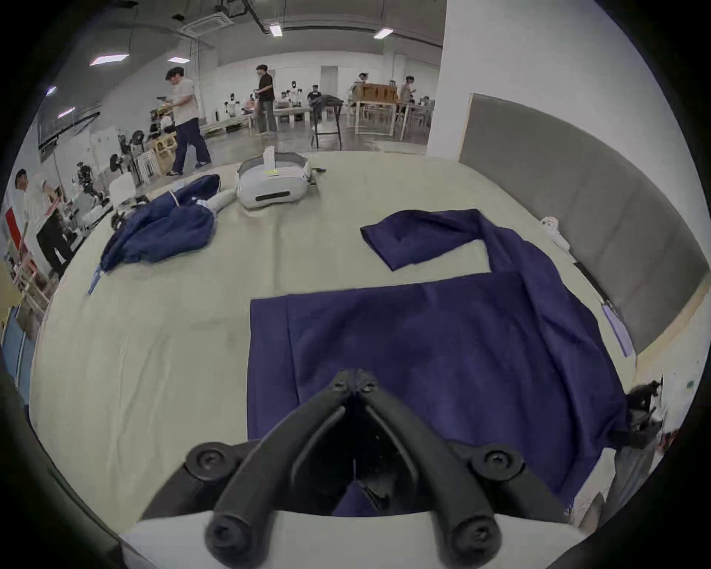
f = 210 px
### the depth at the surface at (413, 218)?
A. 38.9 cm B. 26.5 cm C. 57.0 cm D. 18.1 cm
A

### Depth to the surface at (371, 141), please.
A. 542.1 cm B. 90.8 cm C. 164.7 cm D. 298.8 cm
D

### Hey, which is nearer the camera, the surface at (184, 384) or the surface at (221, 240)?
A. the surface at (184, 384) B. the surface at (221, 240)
A

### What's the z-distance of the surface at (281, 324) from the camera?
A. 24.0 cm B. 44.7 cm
A

